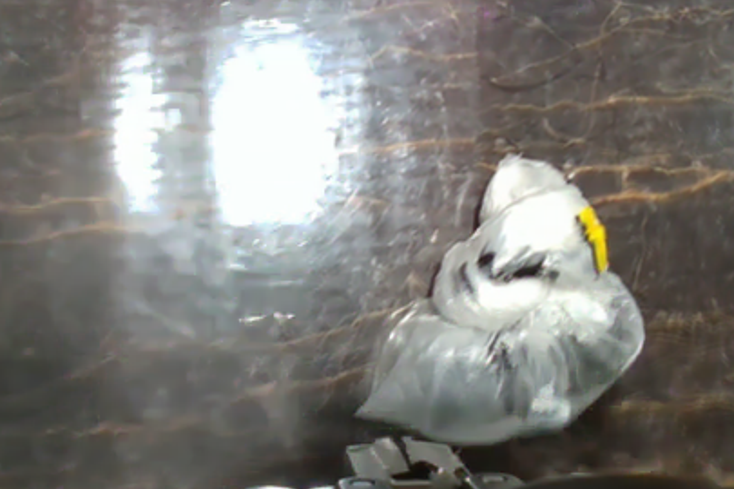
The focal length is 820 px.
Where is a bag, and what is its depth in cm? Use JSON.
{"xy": [504, 350], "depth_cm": 35.4}
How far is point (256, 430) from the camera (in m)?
0.41
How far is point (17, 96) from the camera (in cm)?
41.0
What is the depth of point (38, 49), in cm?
41.0
